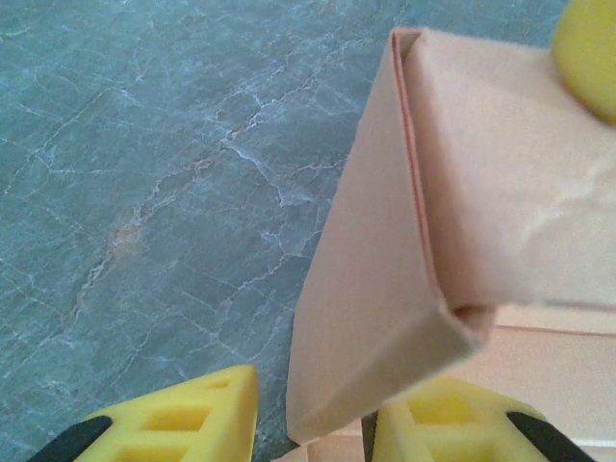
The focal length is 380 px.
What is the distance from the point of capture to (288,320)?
12.9 cm

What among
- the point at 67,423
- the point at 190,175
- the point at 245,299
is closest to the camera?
the point at 67,423

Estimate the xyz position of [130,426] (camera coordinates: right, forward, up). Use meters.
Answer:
(-0.029, 0.063, -0.033)

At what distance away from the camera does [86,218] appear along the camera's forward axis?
0.14 metres

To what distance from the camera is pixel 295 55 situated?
218 millimetres

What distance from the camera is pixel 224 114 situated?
0.18m

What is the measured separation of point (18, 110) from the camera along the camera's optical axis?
163mm

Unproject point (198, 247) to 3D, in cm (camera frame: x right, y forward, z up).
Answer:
(-3.9, 14.0, -0.6)

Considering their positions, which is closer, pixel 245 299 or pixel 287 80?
pixel 245 299

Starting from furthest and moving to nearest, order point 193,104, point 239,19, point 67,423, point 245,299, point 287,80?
point 239,19, point 287,80, point 193,104, point 245,299, point 67,423

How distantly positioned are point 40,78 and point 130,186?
0.264 feet

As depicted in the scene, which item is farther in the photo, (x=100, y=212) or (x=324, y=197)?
(x=324, y=197)

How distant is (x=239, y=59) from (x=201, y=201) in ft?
0.33

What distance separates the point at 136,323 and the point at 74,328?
18 mm

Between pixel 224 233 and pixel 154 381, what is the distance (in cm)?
5.7

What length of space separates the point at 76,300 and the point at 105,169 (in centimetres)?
5.7

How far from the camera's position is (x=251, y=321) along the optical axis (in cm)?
12.8

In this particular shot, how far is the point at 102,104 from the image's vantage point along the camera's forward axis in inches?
6.82

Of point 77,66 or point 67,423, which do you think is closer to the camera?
point 67,423

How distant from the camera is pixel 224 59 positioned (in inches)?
8.10

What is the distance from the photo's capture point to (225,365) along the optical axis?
119 millimetres

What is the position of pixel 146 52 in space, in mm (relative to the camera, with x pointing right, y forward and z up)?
(-83, 199, 95)

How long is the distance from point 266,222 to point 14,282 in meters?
0.09
